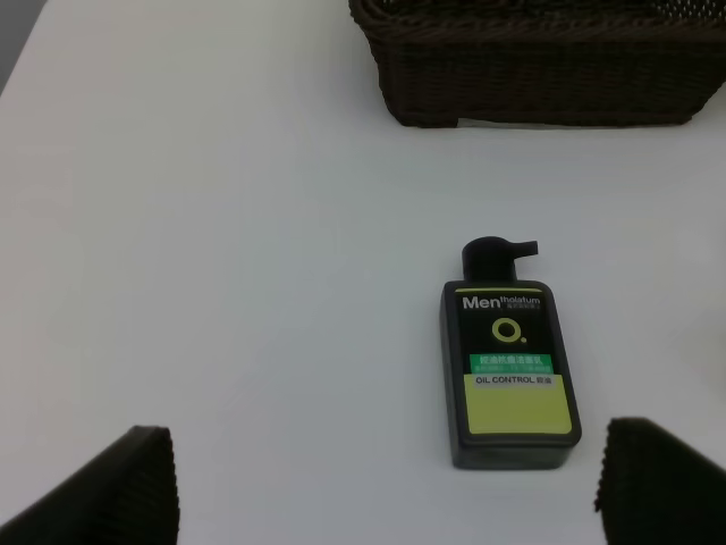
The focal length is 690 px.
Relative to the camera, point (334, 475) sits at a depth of 383 mm.
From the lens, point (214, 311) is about 444 mm away.
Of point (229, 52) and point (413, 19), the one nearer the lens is point (413, 19).
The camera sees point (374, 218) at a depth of 489 mm.
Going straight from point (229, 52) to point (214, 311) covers 263 mm.
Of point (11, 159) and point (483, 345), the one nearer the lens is point (483, 345).
